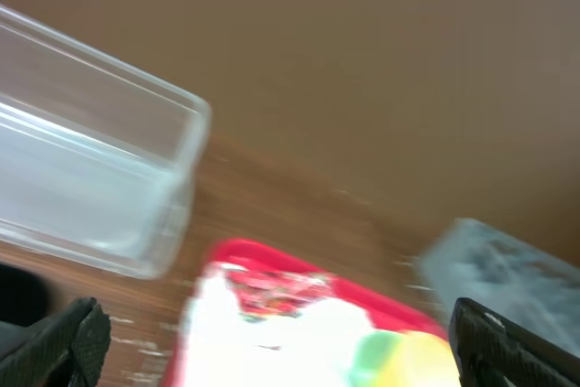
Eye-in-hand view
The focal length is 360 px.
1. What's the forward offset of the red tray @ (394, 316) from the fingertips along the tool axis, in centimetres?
23.9 centimetres or so.
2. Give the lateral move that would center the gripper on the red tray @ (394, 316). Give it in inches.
Close to 5.4 inches right.
